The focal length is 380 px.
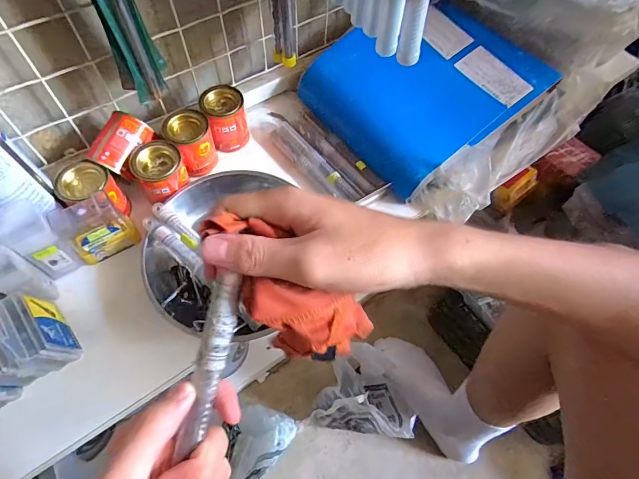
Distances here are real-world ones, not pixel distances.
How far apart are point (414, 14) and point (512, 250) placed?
229mm

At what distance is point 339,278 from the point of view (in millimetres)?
207

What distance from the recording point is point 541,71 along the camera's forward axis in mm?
520

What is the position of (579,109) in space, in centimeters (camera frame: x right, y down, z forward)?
(38.0, -19.1, 55.7)

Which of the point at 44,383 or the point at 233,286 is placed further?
the point at 44,383

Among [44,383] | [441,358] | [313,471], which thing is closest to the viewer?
[44,383]

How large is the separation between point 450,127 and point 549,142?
163 mm

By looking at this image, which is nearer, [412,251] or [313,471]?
[412,251]

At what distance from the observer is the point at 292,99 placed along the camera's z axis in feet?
1.841

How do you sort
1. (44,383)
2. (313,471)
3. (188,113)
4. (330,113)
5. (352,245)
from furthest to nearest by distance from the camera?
1. (313,471)
2. (330,113)
3. (188,113)
4. (44,383)
5. (352,245)

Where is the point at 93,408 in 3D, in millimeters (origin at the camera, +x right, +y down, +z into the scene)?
(-242, 180, 409)

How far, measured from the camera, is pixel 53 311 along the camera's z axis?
1.276 feet

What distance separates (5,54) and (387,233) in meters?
0.424

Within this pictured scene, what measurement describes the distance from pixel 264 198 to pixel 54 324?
11.63 inches

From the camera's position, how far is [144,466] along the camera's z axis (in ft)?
0.619

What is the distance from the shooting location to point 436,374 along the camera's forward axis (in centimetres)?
70.0

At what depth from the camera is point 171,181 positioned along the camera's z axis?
0.437 metres

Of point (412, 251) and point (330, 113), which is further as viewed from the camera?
point (330, 113)

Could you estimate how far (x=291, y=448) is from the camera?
0.671 m

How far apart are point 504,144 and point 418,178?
158 mm

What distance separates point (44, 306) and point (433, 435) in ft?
2.002

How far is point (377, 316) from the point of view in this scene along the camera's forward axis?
2.601 ft

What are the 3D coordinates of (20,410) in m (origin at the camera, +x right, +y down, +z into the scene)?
(-0.294, 0.168, 0.375)
